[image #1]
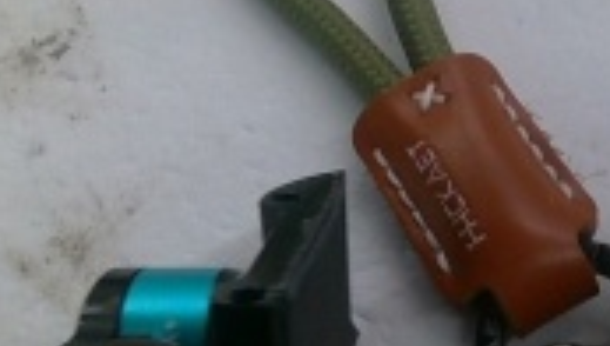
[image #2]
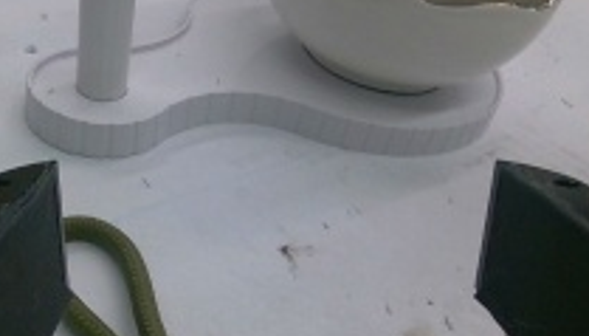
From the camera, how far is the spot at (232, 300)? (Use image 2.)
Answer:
Maybe 0.194 metres.
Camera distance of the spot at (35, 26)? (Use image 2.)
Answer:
Maybe 0.292 metres.
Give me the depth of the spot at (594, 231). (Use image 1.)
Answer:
Estimated at 0.102 metres.
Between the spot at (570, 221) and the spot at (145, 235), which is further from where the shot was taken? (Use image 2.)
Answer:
The spot at (145, 235) is the more distant one.
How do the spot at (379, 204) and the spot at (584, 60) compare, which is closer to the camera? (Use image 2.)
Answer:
The spot at (379, 204) is in front.
